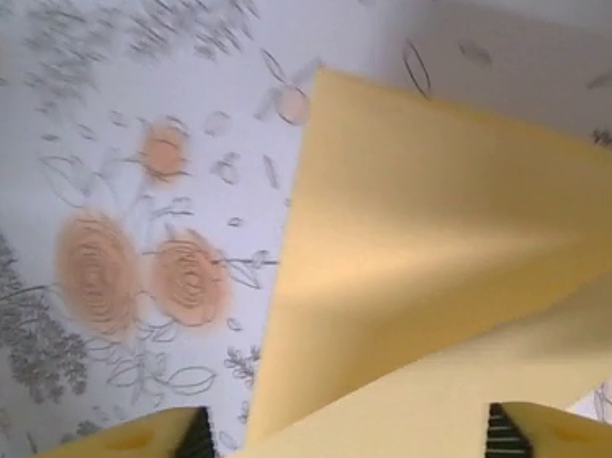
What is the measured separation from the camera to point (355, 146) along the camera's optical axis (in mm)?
146

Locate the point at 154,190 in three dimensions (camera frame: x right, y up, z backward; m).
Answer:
(-0.045, 0.012, -0.193)

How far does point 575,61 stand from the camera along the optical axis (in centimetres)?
12.1

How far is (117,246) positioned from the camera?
0.680ft

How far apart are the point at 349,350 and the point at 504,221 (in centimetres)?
5.1

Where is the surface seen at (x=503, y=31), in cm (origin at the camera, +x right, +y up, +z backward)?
(4.1, 4.1, -12.8)

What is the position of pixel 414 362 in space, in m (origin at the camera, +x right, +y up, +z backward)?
(0.024, -0.029, -0.139)

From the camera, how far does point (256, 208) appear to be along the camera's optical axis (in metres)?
0.17

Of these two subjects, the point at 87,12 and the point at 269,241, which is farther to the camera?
the point at 87,12

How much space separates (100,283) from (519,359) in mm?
142

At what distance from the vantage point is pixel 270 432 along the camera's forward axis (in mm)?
178

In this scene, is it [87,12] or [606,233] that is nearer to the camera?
[606,233]

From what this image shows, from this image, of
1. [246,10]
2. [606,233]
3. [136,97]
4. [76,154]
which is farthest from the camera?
[76,154]

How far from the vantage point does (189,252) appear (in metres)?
0.19

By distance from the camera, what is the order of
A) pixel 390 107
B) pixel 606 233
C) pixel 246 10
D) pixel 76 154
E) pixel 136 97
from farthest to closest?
pixel 76 154, pixel 136 97, pixel 246 10, pixel 390 107, pixel 606 233

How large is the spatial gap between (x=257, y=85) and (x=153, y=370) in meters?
0.10

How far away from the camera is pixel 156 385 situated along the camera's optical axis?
209mm

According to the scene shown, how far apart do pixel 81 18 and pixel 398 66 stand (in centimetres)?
11.0

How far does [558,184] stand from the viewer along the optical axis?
0.394 feet

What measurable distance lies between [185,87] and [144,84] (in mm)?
16

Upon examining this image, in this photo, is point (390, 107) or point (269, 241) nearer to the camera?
point (390, 107)

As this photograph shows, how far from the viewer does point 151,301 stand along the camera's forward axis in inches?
7.99

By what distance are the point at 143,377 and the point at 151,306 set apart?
0.083ft
